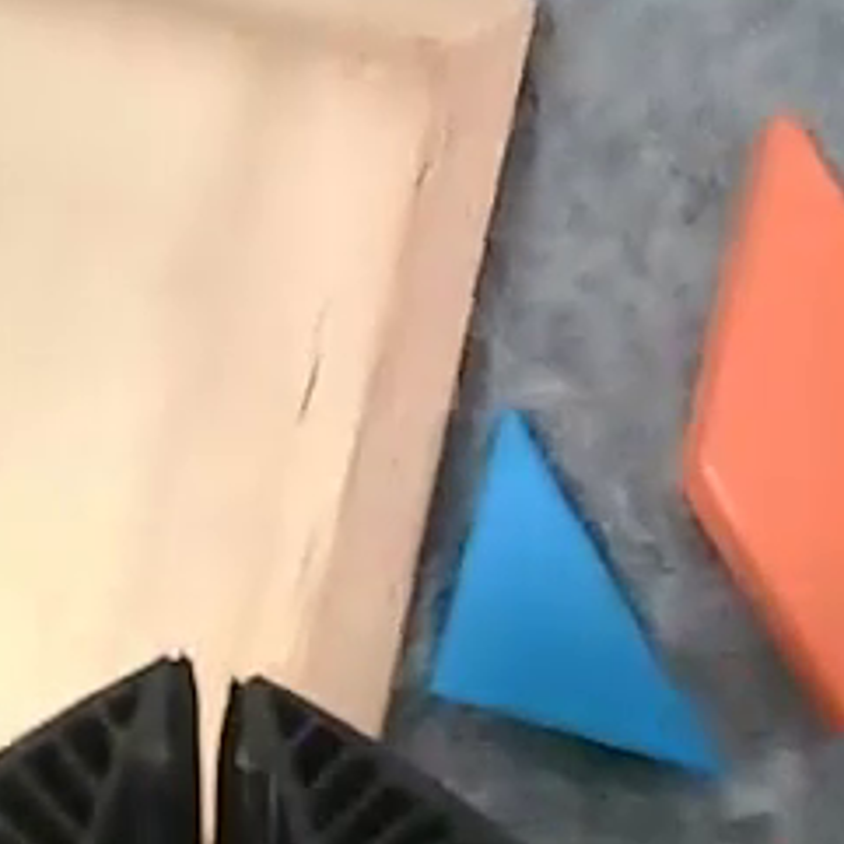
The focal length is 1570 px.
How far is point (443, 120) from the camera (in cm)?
19.3
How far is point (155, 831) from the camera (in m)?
0.11
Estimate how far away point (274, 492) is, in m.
0.19
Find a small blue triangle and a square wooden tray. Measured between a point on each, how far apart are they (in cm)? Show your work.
Small blue triangle: pixel (544, 642), depth ≈ 18.0 cm
Square wooden tray: pixel (155, 159), depth ≈ 19.6 cm
Difference across the image ≈ 7.4 cm
Depth difference = 19.6 - 18.0 = 1.6 cm
Total distance = √(difference across the image² + depth difference²) = √(7.4² + 1.6²) = 7.6 cm
